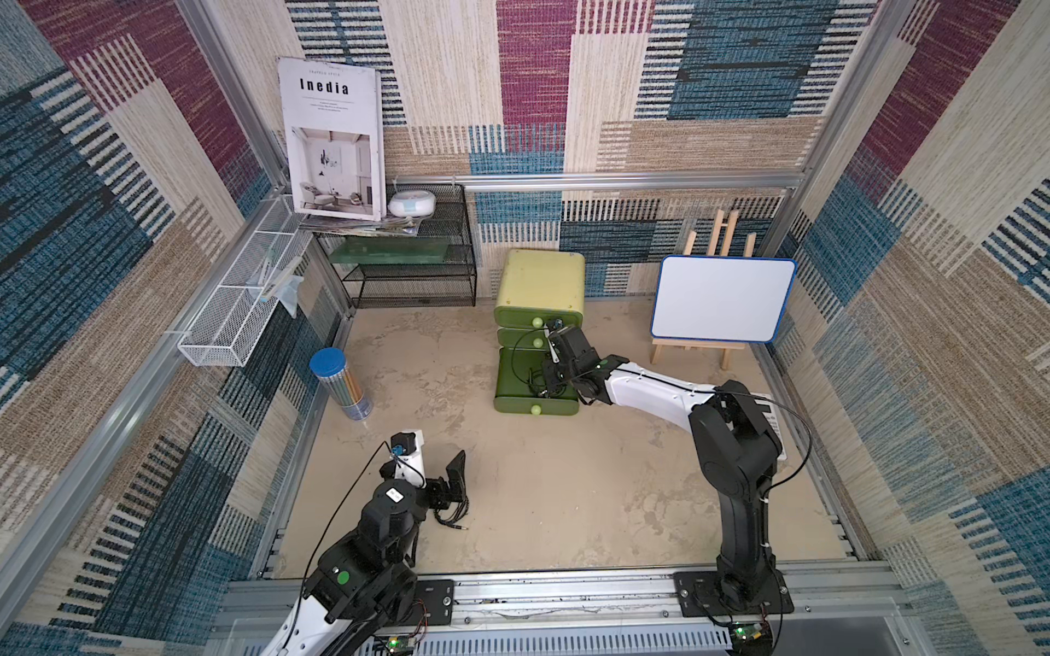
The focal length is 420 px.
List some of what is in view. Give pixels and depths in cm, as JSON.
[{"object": "pencil cup blue lid", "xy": [330, 365], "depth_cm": 84.9}, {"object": "green tray on shelf", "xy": [404, 250], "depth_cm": 100.4}, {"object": "white oval box", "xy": [413, 202], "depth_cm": 87.7}, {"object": "blue framed whiteboard", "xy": [688, 295], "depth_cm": 98.0}, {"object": "white wire basket", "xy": [226, 333], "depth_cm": 71.3}, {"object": "black wire mesh shelf", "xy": [419, 260], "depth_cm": 95.8}]
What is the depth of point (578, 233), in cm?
110.4
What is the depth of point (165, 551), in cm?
64.6
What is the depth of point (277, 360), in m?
0.94
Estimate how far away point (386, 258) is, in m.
0.96
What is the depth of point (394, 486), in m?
0.58
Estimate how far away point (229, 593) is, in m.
0.78
